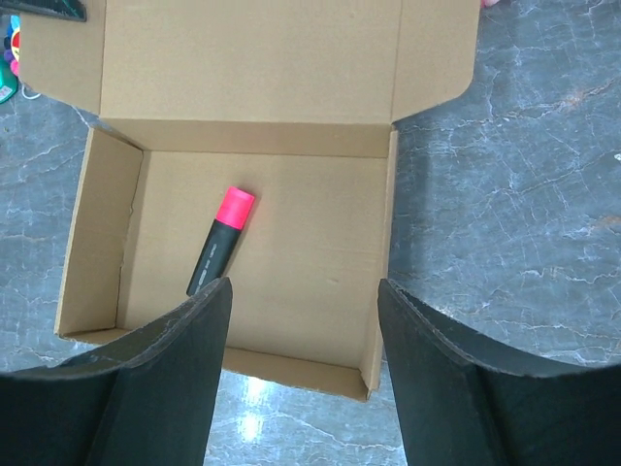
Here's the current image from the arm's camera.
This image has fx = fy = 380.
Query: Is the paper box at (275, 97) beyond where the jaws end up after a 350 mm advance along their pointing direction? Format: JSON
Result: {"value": false}
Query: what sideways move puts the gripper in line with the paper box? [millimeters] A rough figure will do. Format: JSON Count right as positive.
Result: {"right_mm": -22}
